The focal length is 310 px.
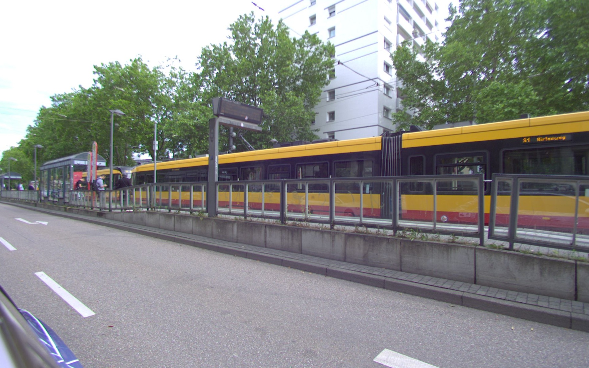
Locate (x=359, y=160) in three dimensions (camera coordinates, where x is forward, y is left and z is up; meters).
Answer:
(11.71, -2.68, 0.85)

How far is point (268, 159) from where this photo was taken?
15052 millimetres

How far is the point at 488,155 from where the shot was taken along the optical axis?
8952 millimetres

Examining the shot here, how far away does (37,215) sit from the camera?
18.3m

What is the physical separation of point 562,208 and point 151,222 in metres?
11.9

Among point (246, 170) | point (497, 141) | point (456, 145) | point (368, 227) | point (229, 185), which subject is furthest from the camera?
point (246, 170)

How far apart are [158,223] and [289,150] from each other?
6590 mm

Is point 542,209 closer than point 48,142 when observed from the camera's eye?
Yes

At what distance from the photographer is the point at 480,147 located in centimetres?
914

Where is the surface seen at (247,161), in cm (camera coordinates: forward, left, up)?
(1609, 223, 111)

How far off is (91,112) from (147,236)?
38.9 metres

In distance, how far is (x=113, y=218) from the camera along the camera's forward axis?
12468 millimetres

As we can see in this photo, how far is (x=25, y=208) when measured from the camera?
23252mm

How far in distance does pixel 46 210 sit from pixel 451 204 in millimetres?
23729

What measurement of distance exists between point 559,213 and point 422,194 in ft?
11.3

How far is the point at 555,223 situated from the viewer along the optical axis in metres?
7.90

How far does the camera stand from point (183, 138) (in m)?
32.3

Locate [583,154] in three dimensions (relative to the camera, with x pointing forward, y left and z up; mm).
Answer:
(9507, -9100, 867)

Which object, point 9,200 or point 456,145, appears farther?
point 9,200

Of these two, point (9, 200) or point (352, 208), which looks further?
point (9, 200)

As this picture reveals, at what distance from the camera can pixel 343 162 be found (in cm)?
1222

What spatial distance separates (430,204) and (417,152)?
5.70 feet

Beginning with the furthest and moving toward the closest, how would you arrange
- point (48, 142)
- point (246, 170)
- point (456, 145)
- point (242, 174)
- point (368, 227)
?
point (48, 142) > point (246, 170) > point (242, 174) > point (456, 145) > point (368, 227)
